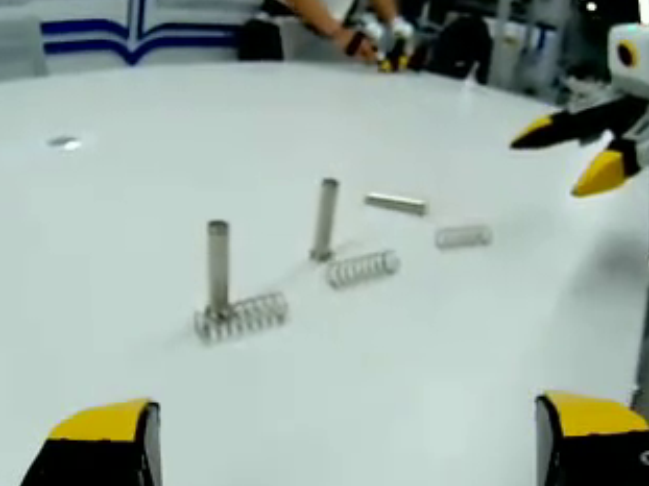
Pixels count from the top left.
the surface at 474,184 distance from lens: 0.511 m
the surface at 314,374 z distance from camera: 0.219 m
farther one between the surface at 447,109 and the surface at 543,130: the surface at 447,109
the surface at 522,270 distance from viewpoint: 0.339 m
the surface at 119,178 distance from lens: 0.396 m
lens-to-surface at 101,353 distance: 0.205 m
